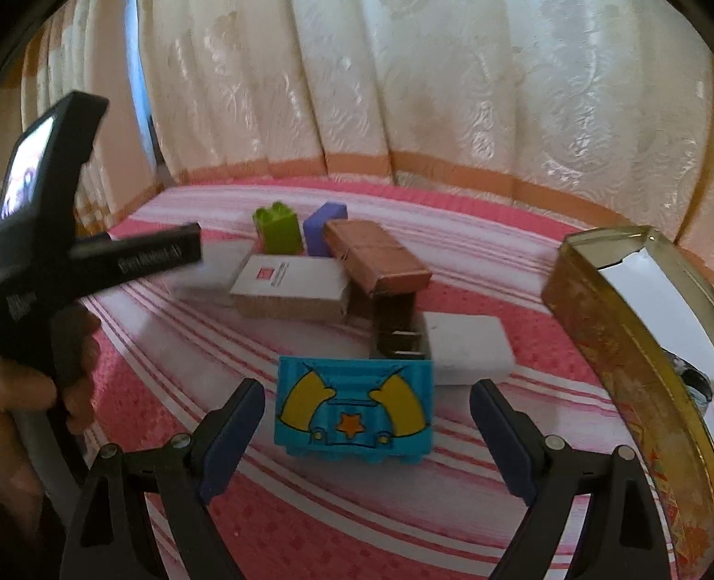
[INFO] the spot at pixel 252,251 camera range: 8in
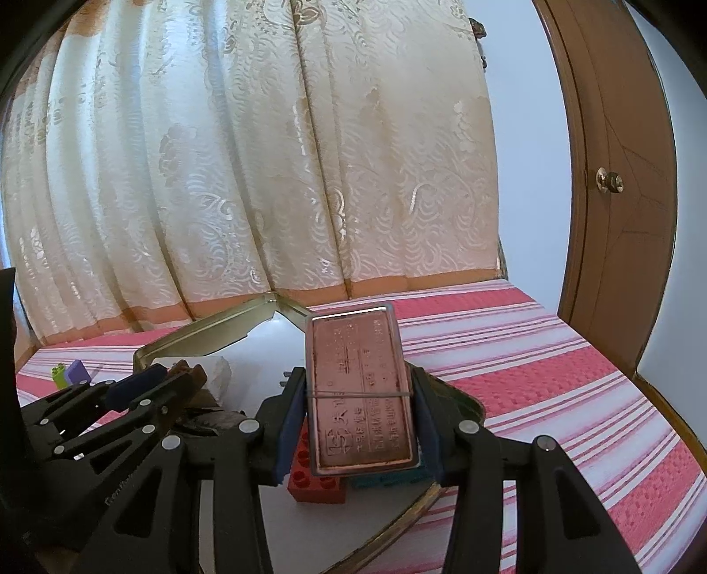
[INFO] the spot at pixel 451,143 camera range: 12in
